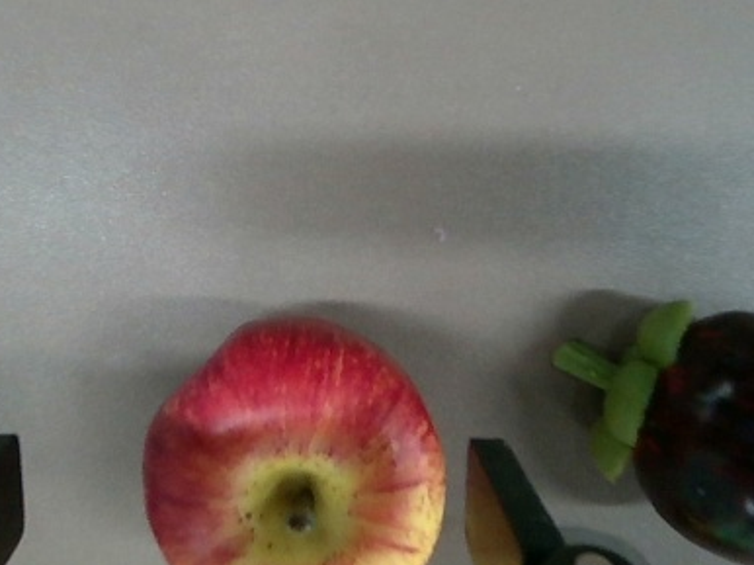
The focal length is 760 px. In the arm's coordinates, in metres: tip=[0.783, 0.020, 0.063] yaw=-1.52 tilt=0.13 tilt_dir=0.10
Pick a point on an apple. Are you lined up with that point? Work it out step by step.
Apple: pixel (295, 464)
Where the gripper would land: (243, 480)
Offset right in the picture ≈ 0.011 m
Offset up in the picture ≈ 0.002 m
Picture right, in the arm's axes = (cos(yaw), sin(yaw)) = (cos(-1.52), sin(-1.52)) = (0.051, -0.999)
Picture up, in the arm's axes = (-sin(yaw), cos(yaw)) = (0.999, 0.051)
Move = offset right × picture right + offset up × picture up = 0.011 × (0.051, -0.999) + 0.002 × (0.999, 0.051) = (0.003, -0.011) m
Target = tip + move = (0.783, 0.020) + (0.003, -0.011) = (0.786, 0.009) m
Length of the move = √(0.003² + (-0.011)²) = 0.011 m
Lined up (within 0.02 m)? 0.011 < 0.02, so yes
